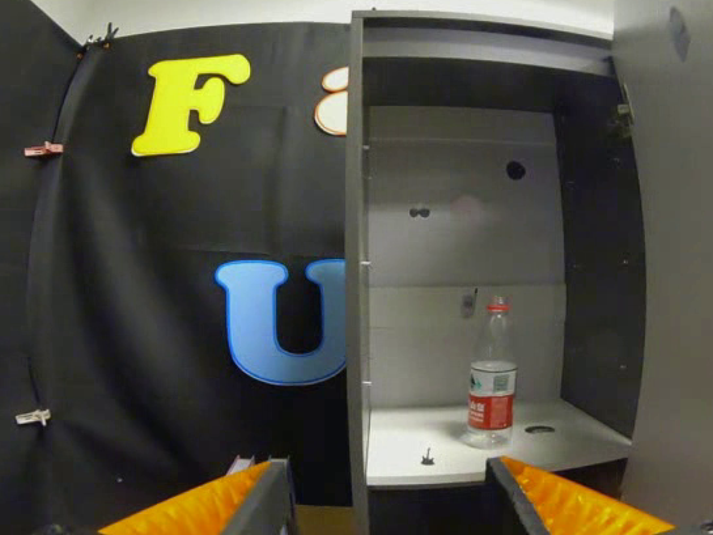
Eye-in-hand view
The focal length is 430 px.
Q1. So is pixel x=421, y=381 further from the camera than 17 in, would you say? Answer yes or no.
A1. Yes.

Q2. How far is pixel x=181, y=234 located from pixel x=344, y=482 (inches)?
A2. Straight line: 29.1 in.

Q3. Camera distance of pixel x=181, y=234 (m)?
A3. It's 0.882 m away.

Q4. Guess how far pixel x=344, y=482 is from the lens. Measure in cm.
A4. Around 85.0 cm.

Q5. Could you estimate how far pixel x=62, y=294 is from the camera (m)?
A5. I'd estimate 0.829 m.

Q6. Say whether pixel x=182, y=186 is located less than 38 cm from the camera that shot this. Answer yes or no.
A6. No.

